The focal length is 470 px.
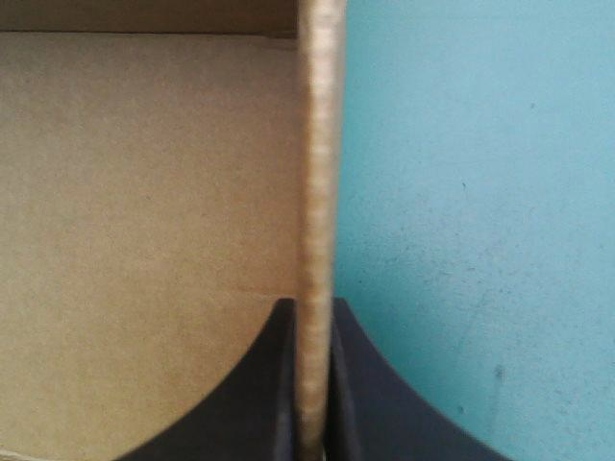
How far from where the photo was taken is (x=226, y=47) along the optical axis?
177 mm

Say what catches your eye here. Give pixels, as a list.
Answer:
- cover (318,192)

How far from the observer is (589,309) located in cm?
34.3

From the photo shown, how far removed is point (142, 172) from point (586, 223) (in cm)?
32.6

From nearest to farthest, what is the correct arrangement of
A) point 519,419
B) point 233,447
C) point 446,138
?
point 233,447, point 519,419, point 446,138

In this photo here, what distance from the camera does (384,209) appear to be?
403 millimetres

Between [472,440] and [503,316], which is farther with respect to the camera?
[503,316]

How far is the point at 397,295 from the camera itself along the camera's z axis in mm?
380

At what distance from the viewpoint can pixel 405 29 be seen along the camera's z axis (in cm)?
44.7

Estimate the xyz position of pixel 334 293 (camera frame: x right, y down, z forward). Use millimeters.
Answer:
(24, 71, 393)

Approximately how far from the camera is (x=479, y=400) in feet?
1.128

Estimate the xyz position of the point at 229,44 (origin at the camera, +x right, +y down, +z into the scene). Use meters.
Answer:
(-0.029, -0.060, 0.176)

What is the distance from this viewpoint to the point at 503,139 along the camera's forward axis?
39.4 centimetres

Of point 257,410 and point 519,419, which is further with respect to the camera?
point 519,419

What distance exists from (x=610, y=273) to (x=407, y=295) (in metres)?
0.144

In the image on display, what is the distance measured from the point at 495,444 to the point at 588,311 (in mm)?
115

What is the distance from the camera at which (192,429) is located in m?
0.066
